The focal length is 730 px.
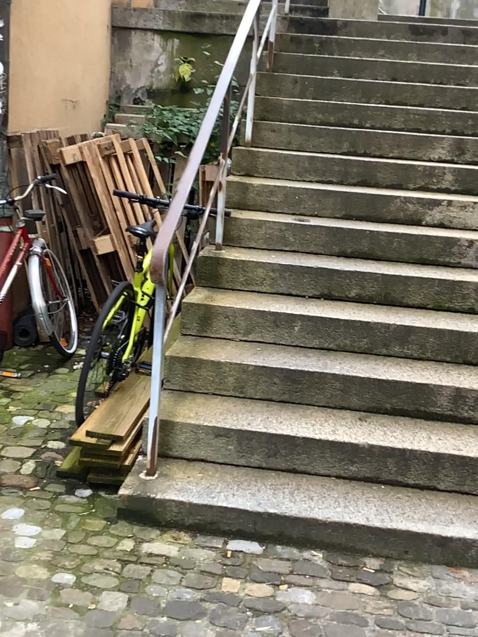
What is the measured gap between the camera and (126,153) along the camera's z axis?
4560 mm

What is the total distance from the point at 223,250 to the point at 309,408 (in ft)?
3.70

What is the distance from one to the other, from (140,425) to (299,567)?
2.73 feet

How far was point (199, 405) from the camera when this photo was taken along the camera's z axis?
3108 mm

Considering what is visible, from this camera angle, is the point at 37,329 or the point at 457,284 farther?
the point at 37,329

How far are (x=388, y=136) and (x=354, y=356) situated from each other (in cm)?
205

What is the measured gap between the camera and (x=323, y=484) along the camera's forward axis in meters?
2.85

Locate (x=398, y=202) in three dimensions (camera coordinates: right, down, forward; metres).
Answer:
(0.94, -0.68, 4.25)

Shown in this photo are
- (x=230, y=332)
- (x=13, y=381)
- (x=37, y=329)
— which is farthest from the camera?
(x=37, y=329)

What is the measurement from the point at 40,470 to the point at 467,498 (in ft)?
5.54

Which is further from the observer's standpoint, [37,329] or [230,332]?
[37,329]

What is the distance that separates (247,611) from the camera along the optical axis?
90.0 inches

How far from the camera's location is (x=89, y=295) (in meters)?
4.78

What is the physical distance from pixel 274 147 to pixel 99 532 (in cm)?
288

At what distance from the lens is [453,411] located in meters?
3.11

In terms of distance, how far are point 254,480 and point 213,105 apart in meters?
1.79

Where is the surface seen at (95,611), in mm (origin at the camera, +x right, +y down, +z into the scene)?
(-431, 885, 2236)

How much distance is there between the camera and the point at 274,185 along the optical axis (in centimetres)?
435

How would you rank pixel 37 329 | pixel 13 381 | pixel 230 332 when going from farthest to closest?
pixel 37 329
pixel 13 381
pixel 230 332

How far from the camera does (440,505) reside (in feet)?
8.99

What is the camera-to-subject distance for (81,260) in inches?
186

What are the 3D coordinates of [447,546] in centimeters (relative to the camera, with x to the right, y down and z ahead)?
(75, 82, 261)
